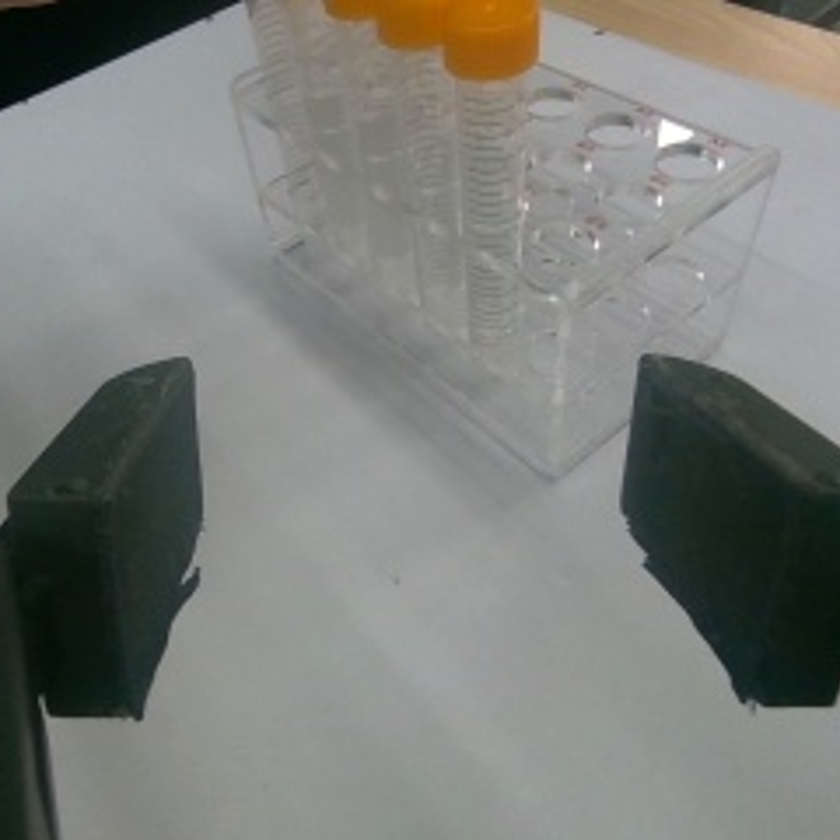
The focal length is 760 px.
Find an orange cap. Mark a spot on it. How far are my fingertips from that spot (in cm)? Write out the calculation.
Where the fingertips would meet: pixel (419, 464), depth ≈ 11.2 cm
Orange cap: pixel (491, 36), depth ≈ 16.0 cm
Ahead = object depth - fingertip depth = 16.0 - 11.2 = 4.8 cm
Right of the fingertips ≈ 1.9 cm
Down from the fingertips ≈ -8.7 cm
Total distance = √(ahead² + right² + down²) = √(4.8² + 1.9² + (-8.7)²) = 10.1 cm
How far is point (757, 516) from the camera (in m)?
0.077
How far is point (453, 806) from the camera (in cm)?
17.6
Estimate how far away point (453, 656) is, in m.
0.199
